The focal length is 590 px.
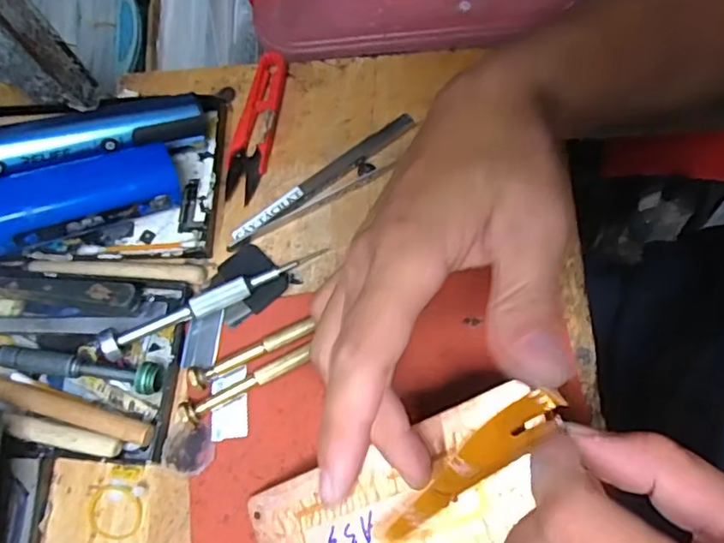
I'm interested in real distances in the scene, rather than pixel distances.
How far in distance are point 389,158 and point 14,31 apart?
21.3 cm

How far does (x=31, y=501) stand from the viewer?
1.003ft

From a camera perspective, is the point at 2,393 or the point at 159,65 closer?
the point at 2,393

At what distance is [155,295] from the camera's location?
1.101ft

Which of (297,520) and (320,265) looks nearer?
(297,520)

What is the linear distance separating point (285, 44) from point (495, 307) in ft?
1.00

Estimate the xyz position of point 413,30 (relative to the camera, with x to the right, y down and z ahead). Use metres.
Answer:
(0.036, -0.170, 0.415)

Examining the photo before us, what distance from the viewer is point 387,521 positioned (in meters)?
0.24

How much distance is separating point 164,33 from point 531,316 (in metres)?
0.43

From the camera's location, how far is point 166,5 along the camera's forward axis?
50.8cm

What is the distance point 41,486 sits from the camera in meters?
0.31

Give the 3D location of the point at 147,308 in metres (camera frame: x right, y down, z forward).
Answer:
(-0.120, 0.021, 0.332)

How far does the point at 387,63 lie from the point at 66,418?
27.6 centimetres

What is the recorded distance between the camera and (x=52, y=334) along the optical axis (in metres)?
0.33

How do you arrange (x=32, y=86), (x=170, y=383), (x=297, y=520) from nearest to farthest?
1. (x=297, y=520)
2. (x=170, y=383)
3. (x=32, y=86)

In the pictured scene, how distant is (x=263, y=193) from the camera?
0.35 metres

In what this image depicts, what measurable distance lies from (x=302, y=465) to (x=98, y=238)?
17.7 centimetres

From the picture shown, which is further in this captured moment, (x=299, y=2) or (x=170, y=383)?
(x=299, y=2)

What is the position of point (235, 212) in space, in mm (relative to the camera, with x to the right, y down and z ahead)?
(-76, -35, 352)

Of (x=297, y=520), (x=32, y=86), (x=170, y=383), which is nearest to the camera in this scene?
(x=297, y=520)

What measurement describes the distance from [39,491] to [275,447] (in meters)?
0.13

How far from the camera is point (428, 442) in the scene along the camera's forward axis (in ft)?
0.84

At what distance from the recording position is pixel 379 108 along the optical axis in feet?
1.20
